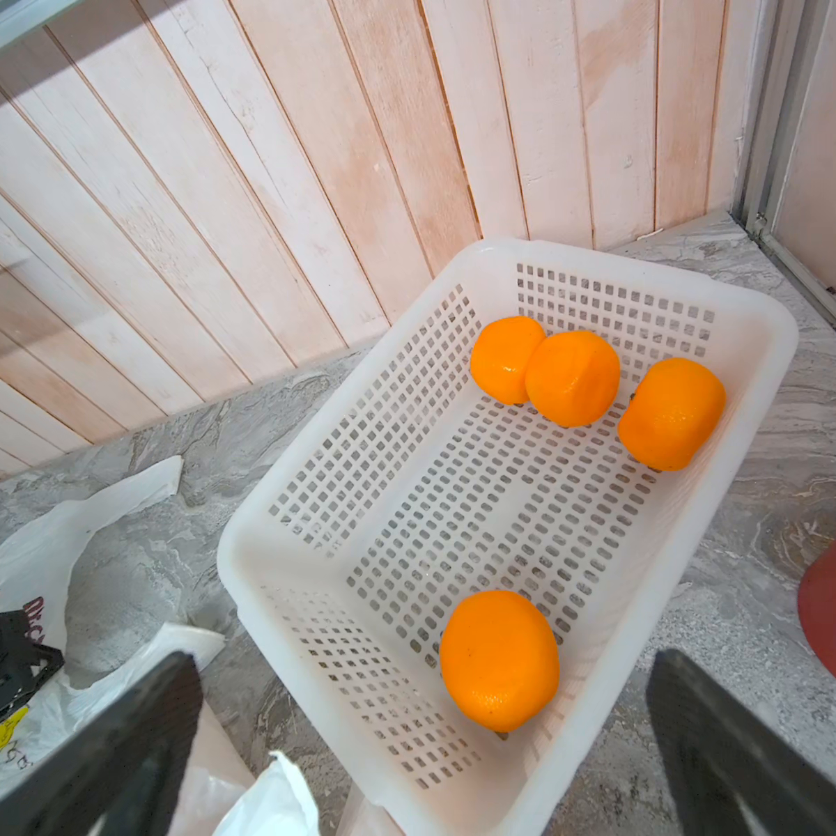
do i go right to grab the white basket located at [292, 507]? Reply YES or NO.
NO
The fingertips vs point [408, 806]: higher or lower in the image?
The fingertips are higher in the image.
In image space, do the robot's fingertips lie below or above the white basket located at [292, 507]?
The robot's fingertips appear below the white basket located at [292, 507] in the photo.
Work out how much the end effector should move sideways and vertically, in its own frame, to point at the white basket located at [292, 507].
Shift 108 mm to the left and 138 mm down.
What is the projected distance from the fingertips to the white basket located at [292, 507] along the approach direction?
About 233 mm along the axis.
